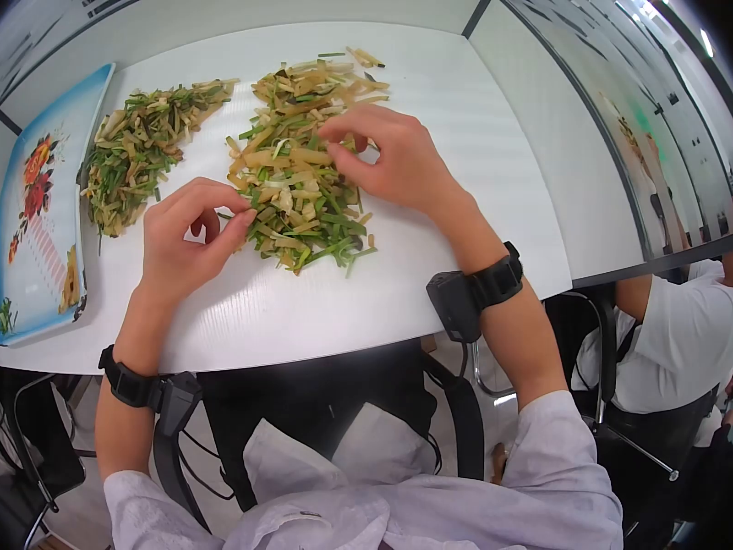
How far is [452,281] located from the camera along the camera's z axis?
24.3cm

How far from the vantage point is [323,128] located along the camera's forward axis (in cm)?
21.9

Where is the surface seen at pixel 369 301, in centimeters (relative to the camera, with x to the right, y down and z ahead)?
(0.3, 2.5, 27.1)

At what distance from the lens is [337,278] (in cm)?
26.5

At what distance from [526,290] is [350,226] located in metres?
0.183

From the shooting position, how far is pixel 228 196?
0.585ft

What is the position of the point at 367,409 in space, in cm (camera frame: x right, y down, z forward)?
(0.5, 21.3, 40.8)

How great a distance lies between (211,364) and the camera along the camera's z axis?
23.1 cm

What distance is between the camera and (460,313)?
9.84 inches

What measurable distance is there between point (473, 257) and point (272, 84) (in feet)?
0.970

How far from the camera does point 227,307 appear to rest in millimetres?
243

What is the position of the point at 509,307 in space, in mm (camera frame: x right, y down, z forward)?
(134, 31, 239)

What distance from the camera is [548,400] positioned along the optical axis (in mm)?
225

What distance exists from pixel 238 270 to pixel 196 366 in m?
0.106

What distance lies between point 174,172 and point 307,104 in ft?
0.558

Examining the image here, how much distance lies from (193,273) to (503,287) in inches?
10.47

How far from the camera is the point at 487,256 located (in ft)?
0.790
